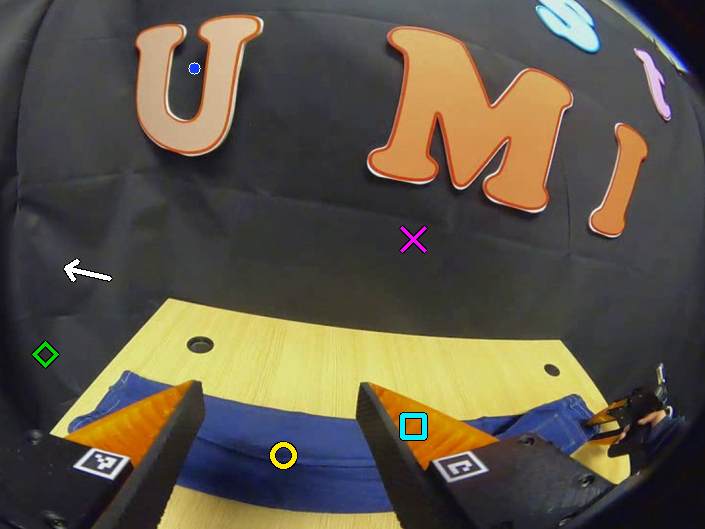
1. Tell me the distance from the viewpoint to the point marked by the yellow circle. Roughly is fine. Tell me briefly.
It's 40 cm away.
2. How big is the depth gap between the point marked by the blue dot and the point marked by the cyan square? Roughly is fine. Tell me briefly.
It's 29 cm deeper.
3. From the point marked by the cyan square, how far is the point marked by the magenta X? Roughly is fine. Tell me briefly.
They're about 53 cm apart.
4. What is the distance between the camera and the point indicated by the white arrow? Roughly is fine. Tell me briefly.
Depth: 55 cm.
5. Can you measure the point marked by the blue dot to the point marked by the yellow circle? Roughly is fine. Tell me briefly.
It's about 77 cm.
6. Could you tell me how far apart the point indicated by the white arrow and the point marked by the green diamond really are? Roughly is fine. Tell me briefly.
It comes to 34 cm.
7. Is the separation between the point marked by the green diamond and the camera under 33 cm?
No
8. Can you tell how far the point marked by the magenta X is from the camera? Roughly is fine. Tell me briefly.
62 cm, roughly.
